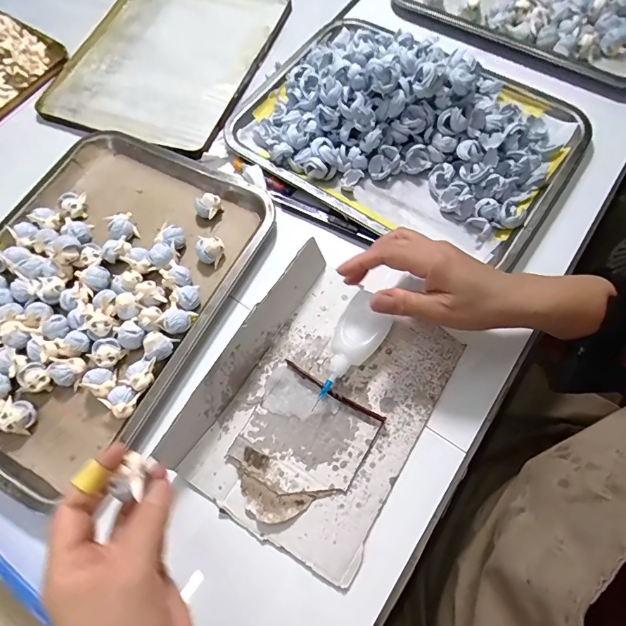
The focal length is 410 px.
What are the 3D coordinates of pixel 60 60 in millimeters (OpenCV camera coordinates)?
(-322, -323, 526)

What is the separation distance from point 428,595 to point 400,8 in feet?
2.14

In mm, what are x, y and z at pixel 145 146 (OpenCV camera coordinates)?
(-184, -183, 453)

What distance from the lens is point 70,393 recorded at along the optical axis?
36.8 centimetres

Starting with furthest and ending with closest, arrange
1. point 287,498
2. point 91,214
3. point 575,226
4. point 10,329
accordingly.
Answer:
point 575,226
point 91,214
point 10,329
point 287,498

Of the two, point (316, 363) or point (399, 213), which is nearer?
point (316, 363)

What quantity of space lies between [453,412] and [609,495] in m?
0.14

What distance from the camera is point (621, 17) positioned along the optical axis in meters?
0.40

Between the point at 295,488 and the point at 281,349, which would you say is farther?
the point at 281,349

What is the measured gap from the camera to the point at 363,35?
42.8 centimetres

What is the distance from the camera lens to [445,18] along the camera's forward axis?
1.532 feet

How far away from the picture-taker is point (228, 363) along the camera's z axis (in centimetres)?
33.9

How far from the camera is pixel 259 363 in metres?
0.37

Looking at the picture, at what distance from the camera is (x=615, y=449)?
0.789 ft

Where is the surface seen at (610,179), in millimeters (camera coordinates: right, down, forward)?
(385, -173, 527)

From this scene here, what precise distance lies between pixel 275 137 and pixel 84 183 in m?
0.22

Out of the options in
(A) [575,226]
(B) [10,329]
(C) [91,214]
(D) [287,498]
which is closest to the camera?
(D) [287,498]

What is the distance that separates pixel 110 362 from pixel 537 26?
0.55 metres

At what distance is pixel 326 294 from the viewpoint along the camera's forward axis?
0.40 metres

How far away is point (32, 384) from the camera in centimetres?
35.4

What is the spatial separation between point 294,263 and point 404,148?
0.19 m

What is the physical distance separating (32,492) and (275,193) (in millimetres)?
348
